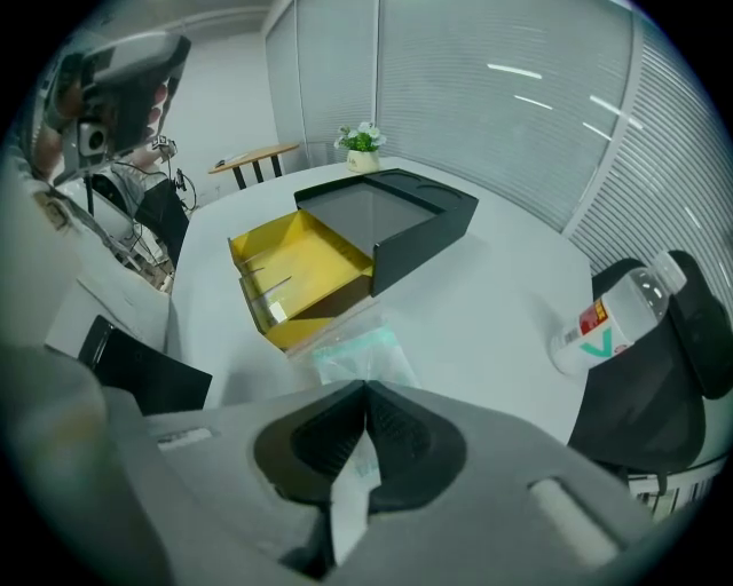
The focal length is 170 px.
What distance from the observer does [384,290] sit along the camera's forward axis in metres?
0.227

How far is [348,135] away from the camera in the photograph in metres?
0.480

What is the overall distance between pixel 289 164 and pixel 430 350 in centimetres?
307.1

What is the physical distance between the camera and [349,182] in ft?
0.971

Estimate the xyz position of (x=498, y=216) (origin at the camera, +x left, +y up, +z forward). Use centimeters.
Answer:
(-38.3, 22.6, 40.3)

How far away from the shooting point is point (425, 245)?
0.738ft

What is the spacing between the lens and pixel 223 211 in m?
0.412

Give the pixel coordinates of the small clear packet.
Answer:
[364,349]

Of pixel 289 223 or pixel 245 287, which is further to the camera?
pixel 289 223

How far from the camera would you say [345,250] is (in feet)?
0.876

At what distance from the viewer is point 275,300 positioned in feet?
0.693

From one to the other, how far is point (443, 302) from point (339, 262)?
157 mm

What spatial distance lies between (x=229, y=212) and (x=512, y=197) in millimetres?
1017

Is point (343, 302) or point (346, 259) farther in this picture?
point (346, 259)

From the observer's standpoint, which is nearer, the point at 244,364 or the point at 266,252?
the point at 244,364

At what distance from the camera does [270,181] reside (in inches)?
21.74

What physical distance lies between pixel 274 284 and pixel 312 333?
0.099 metres

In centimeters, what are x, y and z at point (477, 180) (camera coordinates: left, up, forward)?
(-49.2, 51.0, 60.7)
